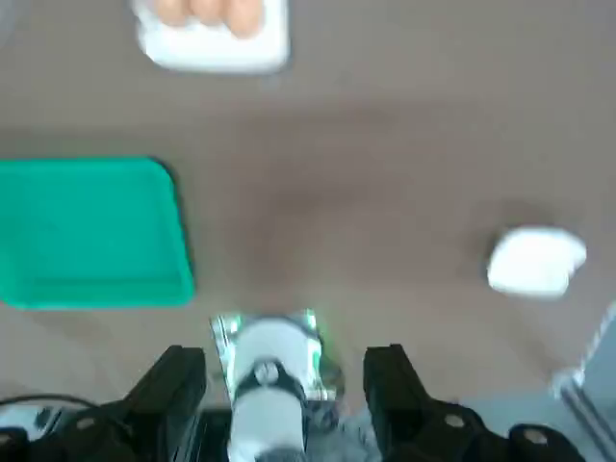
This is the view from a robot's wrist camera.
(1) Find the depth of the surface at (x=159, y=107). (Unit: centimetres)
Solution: 50.6 cm.
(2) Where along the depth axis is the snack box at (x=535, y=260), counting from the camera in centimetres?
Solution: 61.5 cm.
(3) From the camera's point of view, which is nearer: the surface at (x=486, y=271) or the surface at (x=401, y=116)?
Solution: The surface at (x=401, y=116).
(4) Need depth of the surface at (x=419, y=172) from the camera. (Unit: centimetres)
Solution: 56.3 cm.
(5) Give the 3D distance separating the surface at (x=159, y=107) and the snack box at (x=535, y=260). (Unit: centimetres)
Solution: 62.9 cm.
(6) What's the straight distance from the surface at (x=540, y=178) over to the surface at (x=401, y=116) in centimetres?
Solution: 24.7 cm.
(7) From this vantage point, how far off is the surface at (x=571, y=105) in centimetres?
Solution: 51.8 cm.
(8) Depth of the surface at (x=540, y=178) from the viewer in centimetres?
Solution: 57.4 cm.
